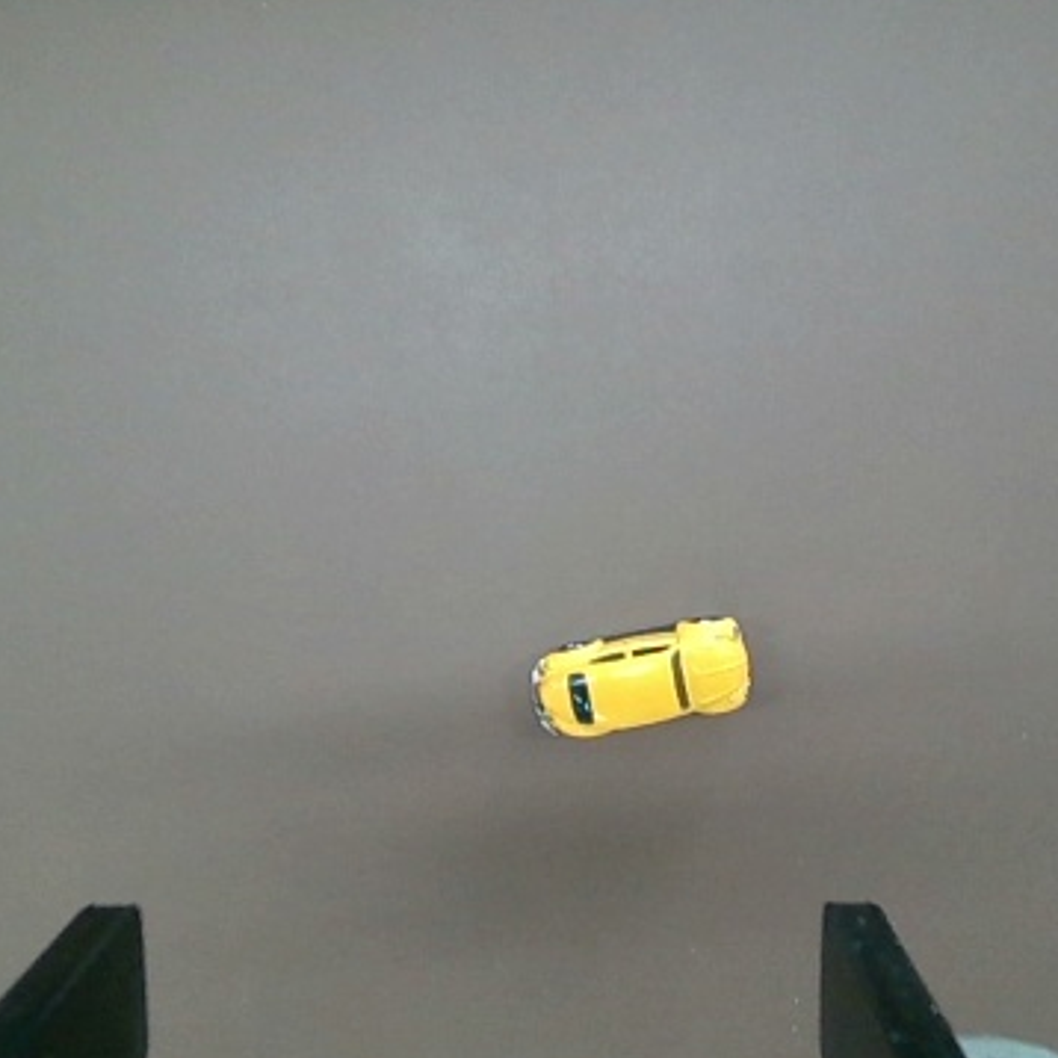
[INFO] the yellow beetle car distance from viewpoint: 565 millimeters.
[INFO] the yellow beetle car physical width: 45 millimeters.
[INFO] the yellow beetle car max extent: 107 millimeters.
